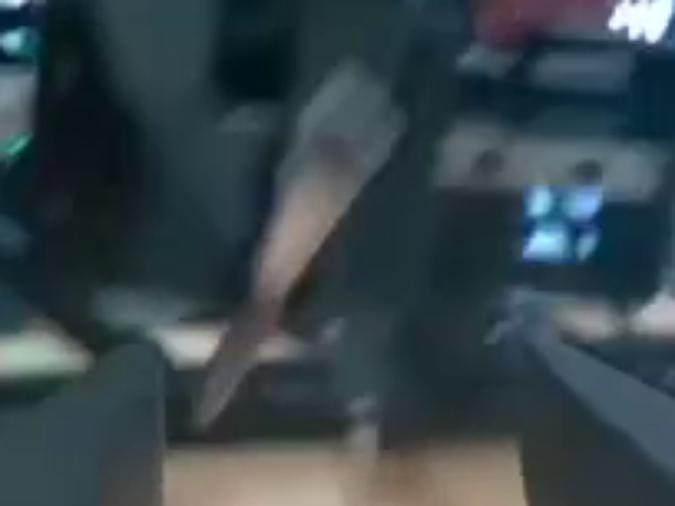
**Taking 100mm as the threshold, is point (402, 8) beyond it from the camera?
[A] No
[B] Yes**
B

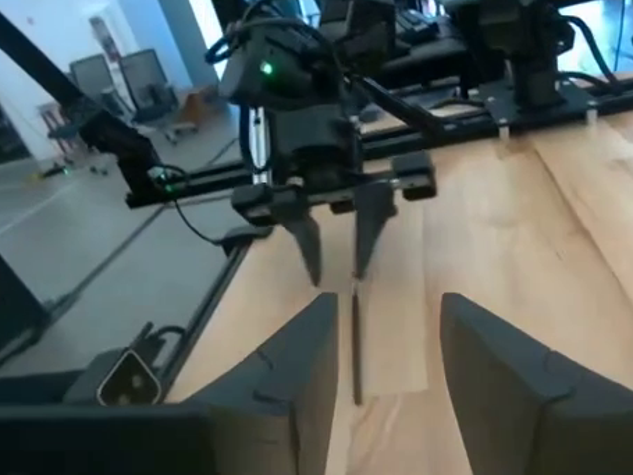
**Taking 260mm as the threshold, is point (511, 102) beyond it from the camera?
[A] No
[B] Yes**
B

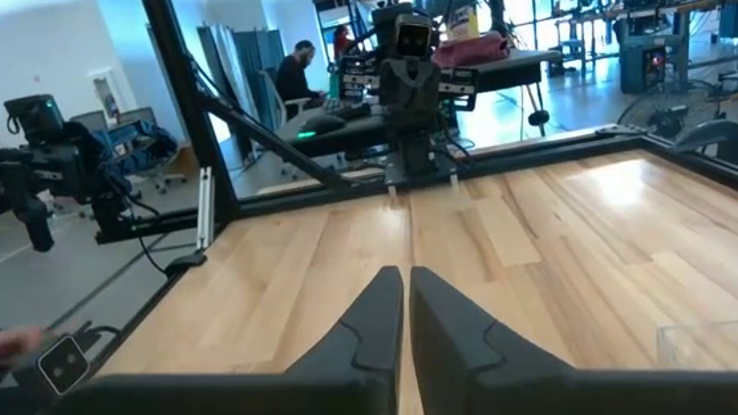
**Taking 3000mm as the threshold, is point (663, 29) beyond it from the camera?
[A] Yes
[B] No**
A

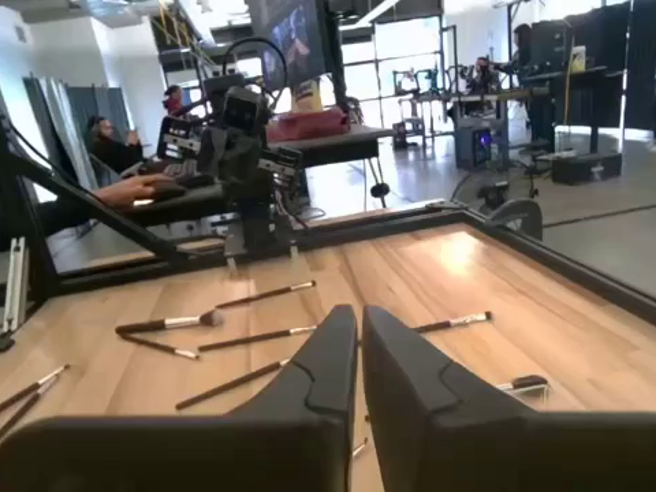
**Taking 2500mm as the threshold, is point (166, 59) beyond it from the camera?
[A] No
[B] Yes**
B

